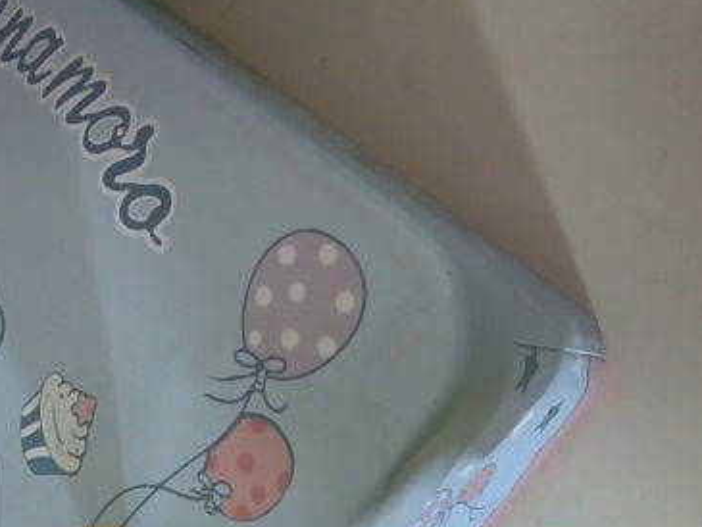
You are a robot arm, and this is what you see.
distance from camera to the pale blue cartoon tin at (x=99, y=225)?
100 millimetres.

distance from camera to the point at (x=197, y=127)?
94 millimetres.

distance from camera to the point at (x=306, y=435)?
80 millimetres.

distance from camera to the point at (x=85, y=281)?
100 millimetres.

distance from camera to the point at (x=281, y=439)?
81 millimetres.

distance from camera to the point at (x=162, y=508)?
89 millimetres.

